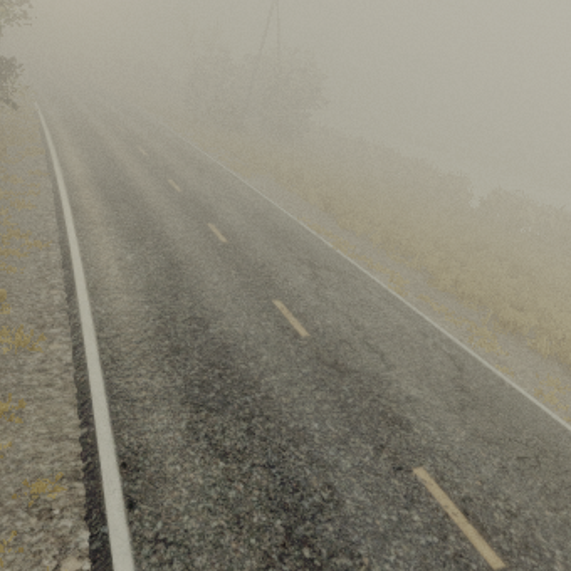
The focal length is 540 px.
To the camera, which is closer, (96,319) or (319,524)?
(319,524)

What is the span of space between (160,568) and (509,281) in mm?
14157

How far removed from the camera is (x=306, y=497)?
6395 millimetres

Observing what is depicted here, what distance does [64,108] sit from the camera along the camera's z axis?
31173 millimetres

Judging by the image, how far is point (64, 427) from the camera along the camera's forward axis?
7.09m

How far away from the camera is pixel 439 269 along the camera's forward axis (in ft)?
51.5

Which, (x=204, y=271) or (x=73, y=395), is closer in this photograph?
(x=73, y=395)

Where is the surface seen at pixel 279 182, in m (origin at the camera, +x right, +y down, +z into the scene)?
(-0.21, -4.95, 24.91)

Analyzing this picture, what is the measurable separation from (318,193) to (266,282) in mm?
12420

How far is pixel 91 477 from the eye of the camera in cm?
634

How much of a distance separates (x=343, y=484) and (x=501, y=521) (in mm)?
1916

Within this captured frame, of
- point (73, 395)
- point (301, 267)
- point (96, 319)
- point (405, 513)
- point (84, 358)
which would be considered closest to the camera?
point (405, 513)

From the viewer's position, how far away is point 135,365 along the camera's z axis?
8.31m

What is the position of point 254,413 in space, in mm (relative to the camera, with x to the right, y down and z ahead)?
(-388, 1695, 7649)

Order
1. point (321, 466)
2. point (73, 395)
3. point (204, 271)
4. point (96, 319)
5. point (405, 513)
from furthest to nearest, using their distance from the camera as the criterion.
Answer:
1. point (204, 271)
2. point (96, 319)
3. point (73, 395)
4. point (321, 466)
5. point (405, 513)

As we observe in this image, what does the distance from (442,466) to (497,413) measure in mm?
2157

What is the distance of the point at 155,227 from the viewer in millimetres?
14210

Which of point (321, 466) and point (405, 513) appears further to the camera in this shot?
point (321, 466)

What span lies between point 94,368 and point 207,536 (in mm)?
3323

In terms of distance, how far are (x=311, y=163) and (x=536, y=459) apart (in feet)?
80.0

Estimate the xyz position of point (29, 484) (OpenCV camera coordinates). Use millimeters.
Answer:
(-2680, 2051, 6229)

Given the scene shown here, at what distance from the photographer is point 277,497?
6336mm

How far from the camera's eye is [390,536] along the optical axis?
607cm
